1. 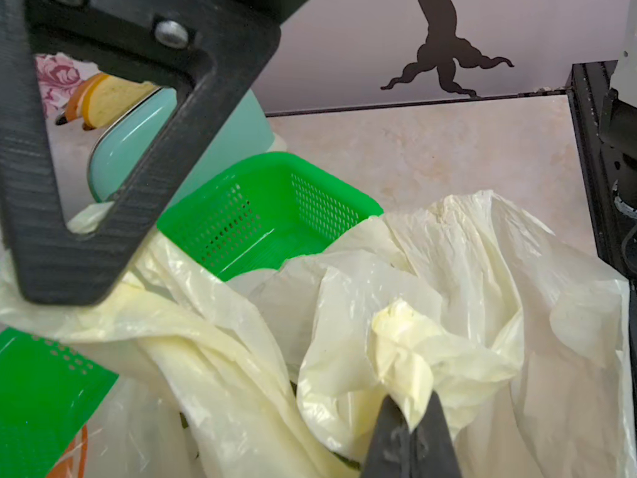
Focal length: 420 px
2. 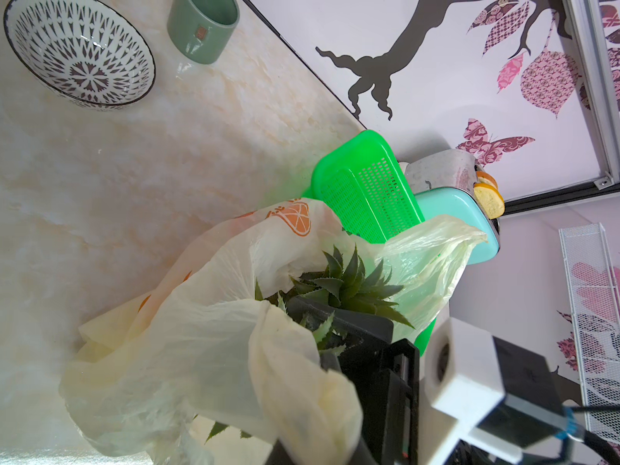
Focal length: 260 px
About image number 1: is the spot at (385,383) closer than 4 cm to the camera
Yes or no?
no

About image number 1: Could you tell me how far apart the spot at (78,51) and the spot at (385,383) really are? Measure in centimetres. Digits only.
10.8

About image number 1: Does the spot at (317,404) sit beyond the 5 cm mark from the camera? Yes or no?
yes

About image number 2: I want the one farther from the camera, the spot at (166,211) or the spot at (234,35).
spot at (234,35)

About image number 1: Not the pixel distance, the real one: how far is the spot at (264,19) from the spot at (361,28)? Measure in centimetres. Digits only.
68.7

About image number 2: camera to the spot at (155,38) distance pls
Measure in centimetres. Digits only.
36.2

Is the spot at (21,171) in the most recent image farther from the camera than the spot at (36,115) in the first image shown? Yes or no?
yes

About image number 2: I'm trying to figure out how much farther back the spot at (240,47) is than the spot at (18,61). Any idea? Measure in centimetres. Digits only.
18.8

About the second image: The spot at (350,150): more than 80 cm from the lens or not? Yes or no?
no

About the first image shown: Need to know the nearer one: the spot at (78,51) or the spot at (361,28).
spot at (78,51)

